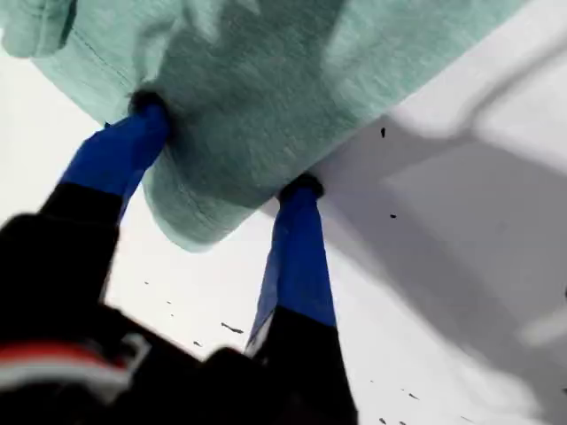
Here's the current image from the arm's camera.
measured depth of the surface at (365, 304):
15.4 cm
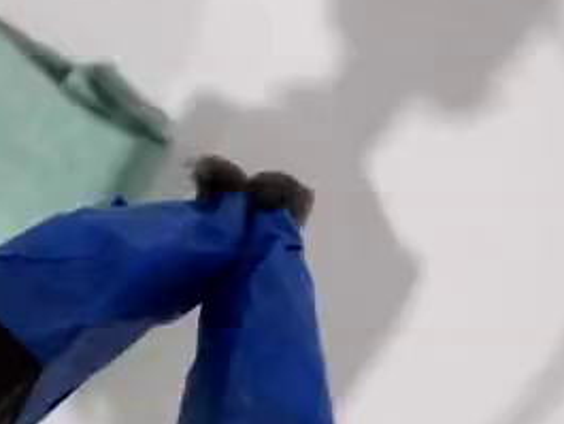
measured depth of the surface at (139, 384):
28.3 cm
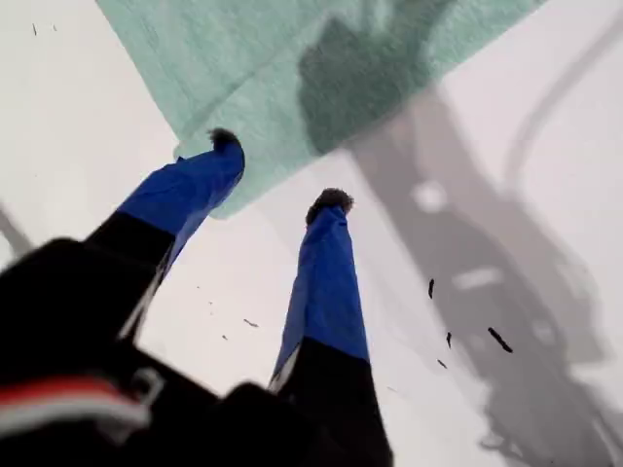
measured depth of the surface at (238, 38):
23.0 cm
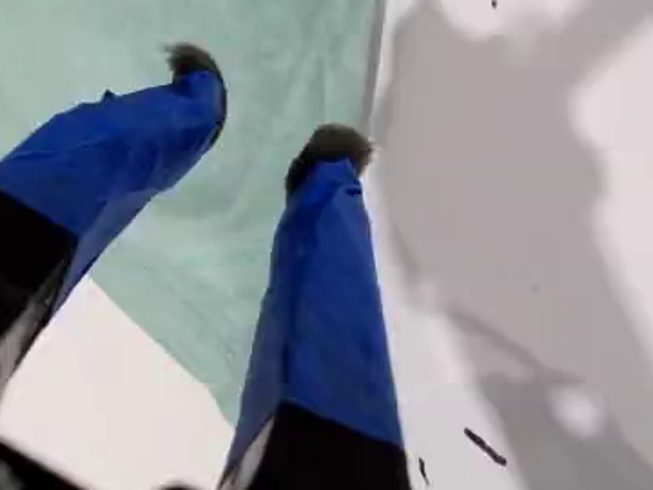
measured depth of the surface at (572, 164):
27.1 cm
